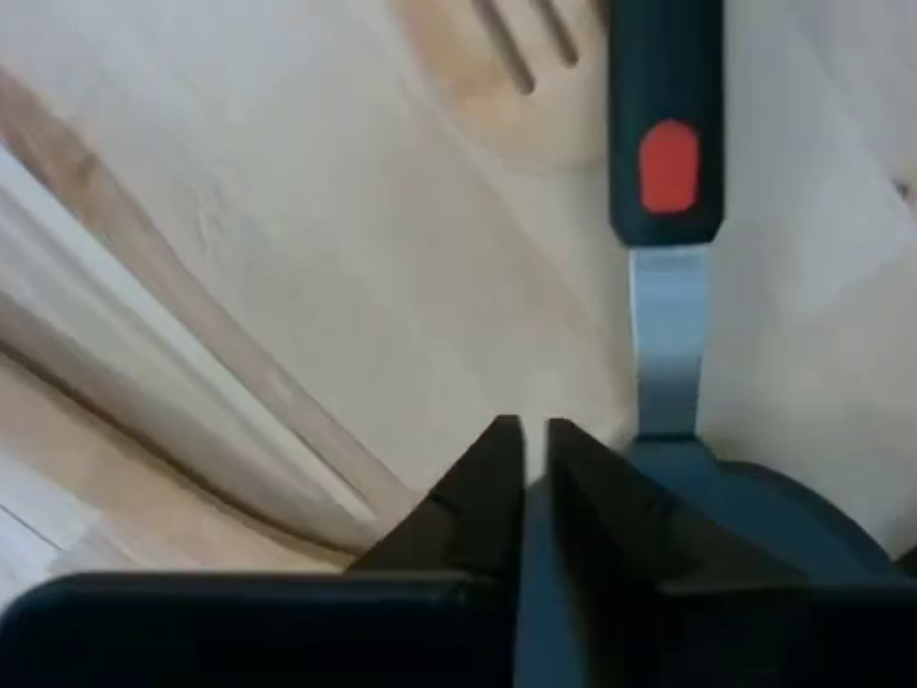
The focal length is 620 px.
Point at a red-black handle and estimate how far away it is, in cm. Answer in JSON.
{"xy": [665, 35], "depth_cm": 13.5}
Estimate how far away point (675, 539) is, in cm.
6.5
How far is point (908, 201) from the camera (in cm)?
17.6
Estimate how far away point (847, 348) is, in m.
0.186
